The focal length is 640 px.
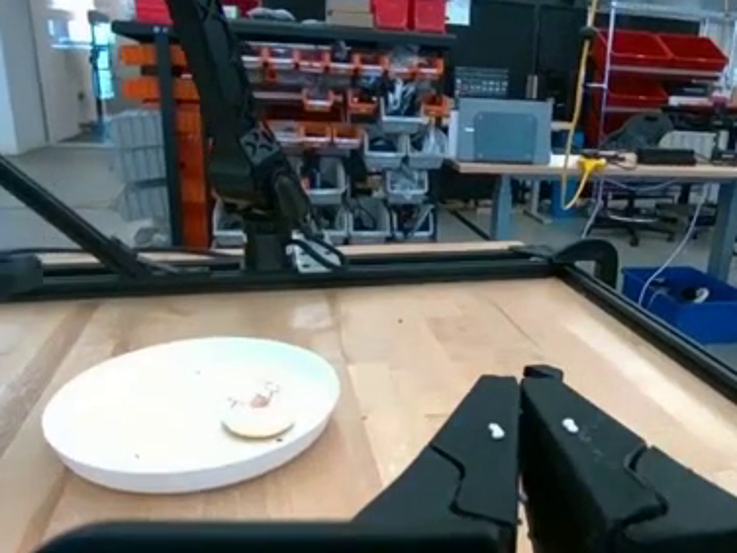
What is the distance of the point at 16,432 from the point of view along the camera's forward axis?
0.472 m

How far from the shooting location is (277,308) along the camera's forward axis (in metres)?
0.712

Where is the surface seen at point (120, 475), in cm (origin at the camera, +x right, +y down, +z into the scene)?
(-14.3, 11.6, 39.1)

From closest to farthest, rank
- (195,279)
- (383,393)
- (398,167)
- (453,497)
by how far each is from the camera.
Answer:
1. (453,497)
2. (383,393)
3. (195,279)
4. (398,167)

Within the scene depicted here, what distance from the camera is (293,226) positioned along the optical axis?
2.445ft

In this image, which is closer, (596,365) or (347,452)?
(347,452)

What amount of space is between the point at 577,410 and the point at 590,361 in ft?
1.716

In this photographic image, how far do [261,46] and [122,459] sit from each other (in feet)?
7.236

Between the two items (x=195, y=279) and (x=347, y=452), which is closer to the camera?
(x=347, y=452)

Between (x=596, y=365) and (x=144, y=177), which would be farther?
(x=144, y=177)

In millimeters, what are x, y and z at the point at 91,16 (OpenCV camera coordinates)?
(-2057, -1951, 5068)

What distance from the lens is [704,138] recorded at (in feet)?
10.450

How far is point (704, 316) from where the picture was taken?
2555 millimetres

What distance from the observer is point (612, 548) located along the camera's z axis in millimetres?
57

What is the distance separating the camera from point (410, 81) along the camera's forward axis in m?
2.408

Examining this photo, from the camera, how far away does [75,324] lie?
66.4cm

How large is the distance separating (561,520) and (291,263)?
0.710 meters

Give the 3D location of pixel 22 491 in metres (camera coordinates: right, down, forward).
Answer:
(-0.205, 0.129, 0.408)

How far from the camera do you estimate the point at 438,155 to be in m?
2.364

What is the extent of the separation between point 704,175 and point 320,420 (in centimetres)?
254.5

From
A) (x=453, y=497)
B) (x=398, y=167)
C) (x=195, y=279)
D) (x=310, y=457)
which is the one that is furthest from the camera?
(x=398, y=167)

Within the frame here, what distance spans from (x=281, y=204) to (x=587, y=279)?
0.376 meters

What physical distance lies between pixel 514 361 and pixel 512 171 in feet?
5.848
